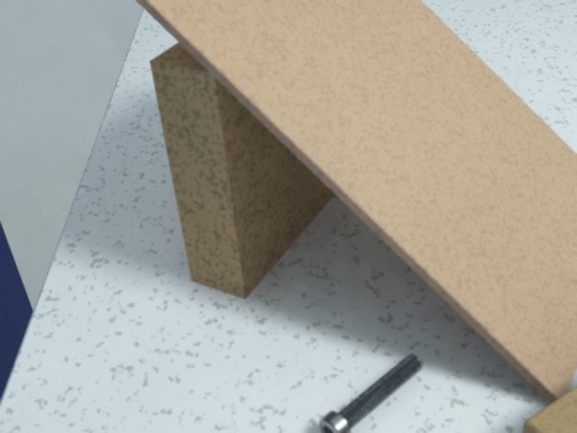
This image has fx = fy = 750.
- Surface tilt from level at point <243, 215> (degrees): 90
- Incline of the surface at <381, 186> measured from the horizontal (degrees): 39
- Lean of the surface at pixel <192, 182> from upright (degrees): 0
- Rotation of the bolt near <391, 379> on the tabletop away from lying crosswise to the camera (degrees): 42
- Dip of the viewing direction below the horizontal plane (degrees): 36
